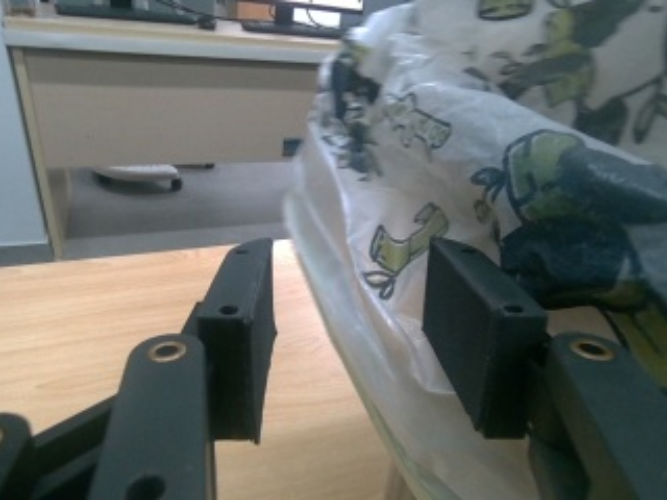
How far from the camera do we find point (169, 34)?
1299mm

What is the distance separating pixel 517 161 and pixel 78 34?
140.2 centimetres

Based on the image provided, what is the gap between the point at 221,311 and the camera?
7.5 cm

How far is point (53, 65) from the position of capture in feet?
3.958

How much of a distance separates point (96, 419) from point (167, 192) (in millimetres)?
2094

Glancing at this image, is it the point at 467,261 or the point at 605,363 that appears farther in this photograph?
the point at 467,261

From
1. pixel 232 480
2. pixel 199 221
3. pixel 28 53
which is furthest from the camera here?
pixel 199 221

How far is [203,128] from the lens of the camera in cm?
146.8

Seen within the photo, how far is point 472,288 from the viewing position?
8.4cm

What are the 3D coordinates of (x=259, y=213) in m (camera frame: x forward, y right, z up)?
(1.974, -0.328, 0.160)

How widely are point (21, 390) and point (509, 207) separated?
36.4cm

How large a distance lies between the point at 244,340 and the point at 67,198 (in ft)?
6.517

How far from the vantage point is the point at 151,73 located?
1.319 m

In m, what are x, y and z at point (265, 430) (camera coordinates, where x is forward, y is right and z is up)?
(0.328, -0.050, -0.132)

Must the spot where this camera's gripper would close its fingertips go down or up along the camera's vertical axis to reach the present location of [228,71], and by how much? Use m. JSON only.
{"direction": "up", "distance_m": 0.569}

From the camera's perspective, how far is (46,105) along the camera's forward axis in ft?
4.108

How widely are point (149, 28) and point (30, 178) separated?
0.582 metres

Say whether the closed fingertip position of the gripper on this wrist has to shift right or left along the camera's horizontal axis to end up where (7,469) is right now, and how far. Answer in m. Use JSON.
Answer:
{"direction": "left", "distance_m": 0.038}

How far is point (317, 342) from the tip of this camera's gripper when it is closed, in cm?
31.4

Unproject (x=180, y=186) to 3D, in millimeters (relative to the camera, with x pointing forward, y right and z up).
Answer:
(2064, -715, 296)

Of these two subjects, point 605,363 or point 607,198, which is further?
point 607,198

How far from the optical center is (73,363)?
35.2 cm

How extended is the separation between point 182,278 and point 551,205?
421 mm

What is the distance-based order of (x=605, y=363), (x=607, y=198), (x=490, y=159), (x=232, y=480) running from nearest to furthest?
(x=605, y=363) → (x=607, y=198) → (x=490, y=159) → (x=232, y=480)

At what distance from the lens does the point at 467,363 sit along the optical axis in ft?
0.278

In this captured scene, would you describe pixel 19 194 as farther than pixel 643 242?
Yes

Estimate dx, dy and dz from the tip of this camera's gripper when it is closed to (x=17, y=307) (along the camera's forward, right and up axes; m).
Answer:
(0.284, -0.294, -0.046)
